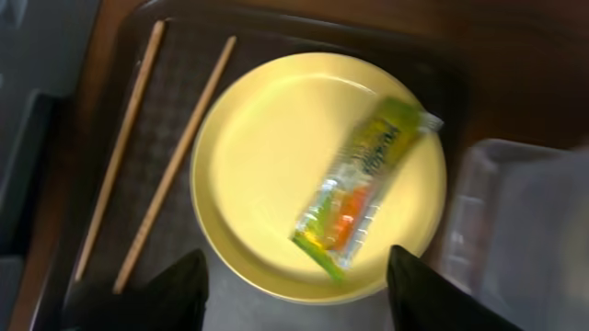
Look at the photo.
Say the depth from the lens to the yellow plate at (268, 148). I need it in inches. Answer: 10 inches.
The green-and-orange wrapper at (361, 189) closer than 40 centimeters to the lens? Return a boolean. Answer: True
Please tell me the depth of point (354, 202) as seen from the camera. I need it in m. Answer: 0.22 meters.
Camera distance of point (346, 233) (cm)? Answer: 22 centimeters.
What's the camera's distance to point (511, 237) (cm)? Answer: 22 centimeters.
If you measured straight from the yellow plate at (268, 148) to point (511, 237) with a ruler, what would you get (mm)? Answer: 196 millimeters.
